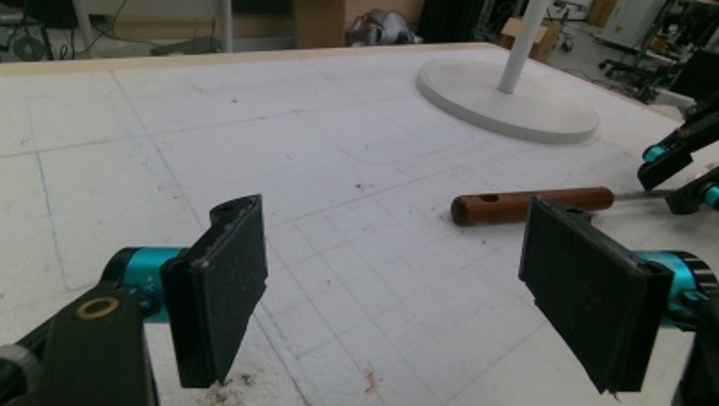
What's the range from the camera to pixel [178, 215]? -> It's 217 mm away.
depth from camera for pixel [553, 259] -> Maybe 91 mm.
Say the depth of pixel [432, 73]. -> About 458 mm.
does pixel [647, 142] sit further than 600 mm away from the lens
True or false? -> false
